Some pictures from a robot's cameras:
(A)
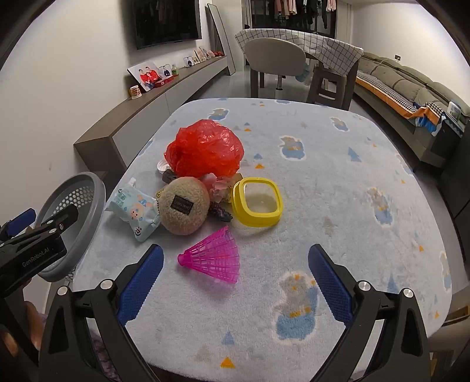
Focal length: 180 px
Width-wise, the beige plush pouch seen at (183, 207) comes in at 6.5 centimetres.
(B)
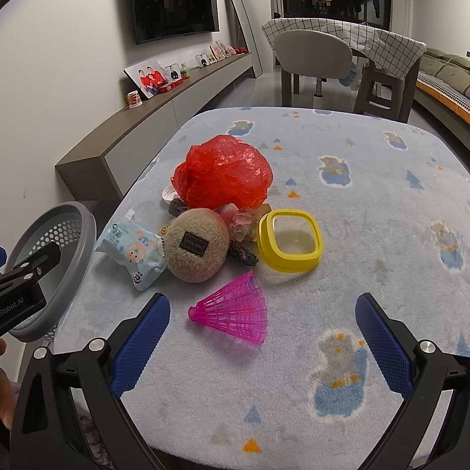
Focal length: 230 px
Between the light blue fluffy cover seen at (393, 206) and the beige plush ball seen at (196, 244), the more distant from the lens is the light blue fluffy cover.
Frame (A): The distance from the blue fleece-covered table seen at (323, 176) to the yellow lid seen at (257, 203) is 13.8 centimetres.
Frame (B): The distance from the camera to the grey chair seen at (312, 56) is 74.2 centimetres.
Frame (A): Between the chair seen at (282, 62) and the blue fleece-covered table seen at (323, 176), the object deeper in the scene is the chair.
